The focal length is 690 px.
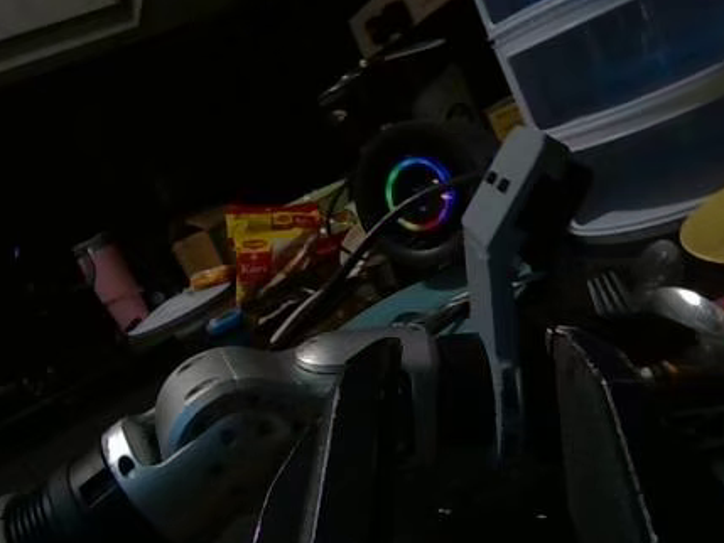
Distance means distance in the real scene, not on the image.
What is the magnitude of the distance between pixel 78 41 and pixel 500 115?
2.675 feet

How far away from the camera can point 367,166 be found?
2.154ft

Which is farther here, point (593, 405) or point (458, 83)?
point (458, 83)

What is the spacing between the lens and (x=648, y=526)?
67mm

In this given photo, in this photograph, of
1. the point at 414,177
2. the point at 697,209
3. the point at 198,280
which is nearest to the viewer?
the point at 697,209

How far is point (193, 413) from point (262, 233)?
0.825m

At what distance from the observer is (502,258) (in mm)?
237

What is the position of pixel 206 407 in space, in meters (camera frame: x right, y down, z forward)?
(-0.055, 0.048, 0.247)

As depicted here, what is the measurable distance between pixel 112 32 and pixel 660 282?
3.645ft

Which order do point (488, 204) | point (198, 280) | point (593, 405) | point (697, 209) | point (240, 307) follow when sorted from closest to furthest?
point (593, 405), point (488, 204), point (697, 209), point (240, 307), point (198, 280)

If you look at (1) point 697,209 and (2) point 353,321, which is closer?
(1) point 697,209

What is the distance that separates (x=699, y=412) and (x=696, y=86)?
0.323 metres

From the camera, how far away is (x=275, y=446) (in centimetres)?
25.7

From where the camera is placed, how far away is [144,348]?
1145mm

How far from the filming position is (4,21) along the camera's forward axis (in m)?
1.150

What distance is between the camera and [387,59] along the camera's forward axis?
76.7 cm

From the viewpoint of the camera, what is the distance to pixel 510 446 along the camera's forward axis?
0.819ft

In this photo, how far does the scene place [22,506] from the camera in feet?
0.881

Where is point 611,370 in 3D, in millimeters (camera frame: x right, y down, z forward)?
(34, 13, 89)

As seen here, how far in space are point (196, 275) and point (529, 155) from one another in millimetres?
1157

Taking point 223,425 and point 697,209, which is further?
point 697,209

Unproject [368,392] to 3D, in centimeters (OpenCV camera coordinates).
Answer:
(0.1, 1.6, 9.1)

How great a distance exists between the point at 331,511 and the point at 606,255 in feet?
1.792
